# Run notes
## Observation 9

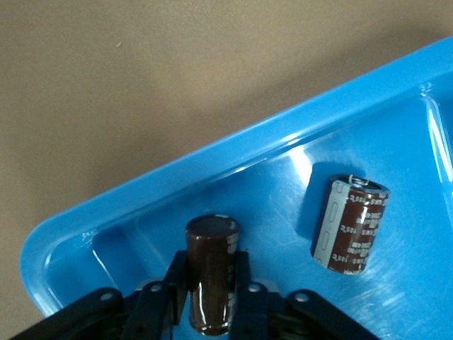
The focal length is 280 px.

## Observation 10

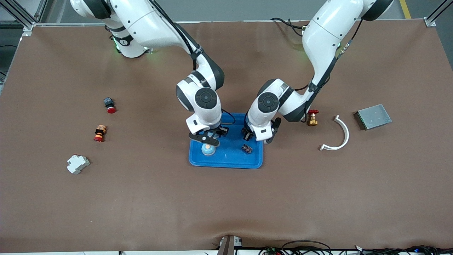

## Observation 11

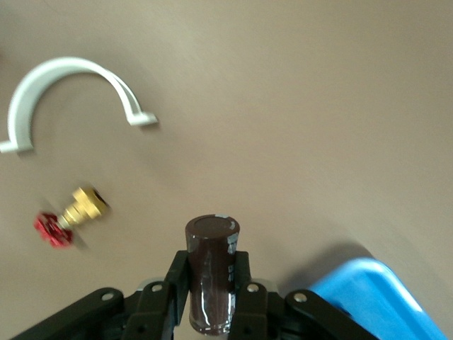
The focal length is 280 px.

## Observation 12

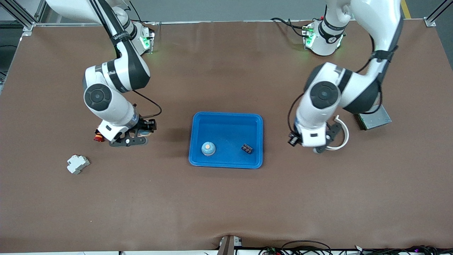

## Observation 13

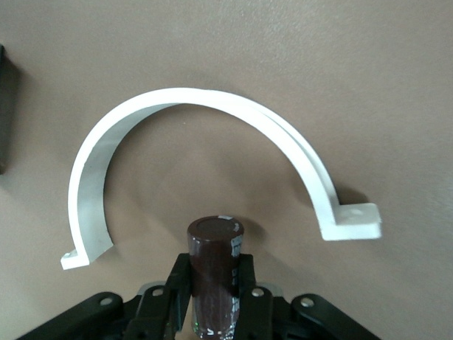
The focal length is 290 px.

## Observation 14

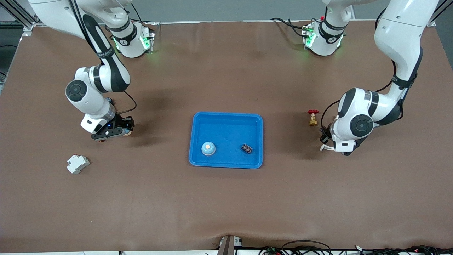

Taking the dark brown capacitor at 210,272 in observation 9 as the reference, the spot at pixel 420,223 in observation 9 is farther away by 0.03 meters.
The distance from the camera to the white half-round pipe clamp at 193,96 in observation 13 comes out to 0.14 meters.
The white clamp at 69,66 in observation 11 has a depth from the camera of 0.33 meters.
